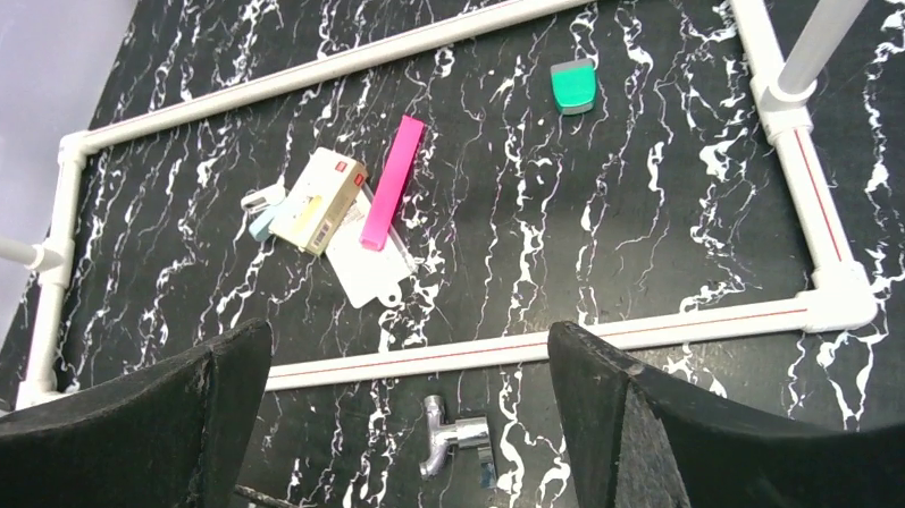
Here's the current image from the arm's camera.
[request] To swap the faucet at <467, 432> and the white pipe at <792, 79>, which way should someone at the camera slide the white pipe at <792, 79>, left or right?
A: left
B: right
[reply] A: left
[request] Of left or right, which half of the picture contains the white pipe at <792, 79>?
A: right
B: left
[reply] A: right
